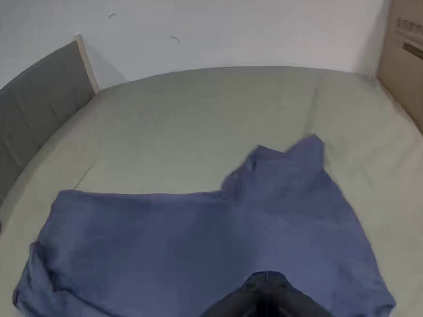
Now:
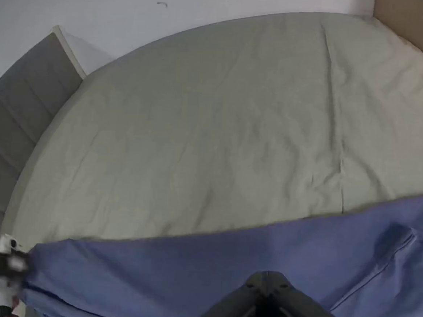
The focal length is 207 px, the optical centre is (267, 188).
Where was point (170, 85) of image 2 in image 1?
[159, 134]
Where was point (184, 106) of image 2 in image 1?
[163, 163]
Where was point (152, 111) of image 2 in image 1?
[138, 160]
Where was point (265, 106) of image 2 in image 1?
[229, 181]
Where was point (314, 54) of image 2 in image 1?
[296, 124]
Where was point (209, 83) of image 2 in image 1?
[190, 143]
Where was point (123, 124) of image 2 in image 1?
[112, 164]
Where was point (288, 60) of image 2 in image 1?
[268, 128]
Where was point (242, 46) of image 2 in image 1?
[233, 104]
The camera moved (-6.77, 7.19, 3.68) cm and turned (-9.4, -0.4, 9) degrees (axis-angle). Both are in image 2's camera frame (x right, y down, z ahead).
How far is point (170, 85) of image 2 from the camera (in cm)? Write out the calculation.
Match in image 1: (159, 134)
Lens distortion: too large to triangulate
Depth by eye ≈ 40.2 cm
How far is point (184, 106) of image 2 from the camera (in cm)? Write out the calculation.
Match in image 1: (163, 163)
Lens distortion: too large to triangulate
Depth by eye ≈ 34.5 cm
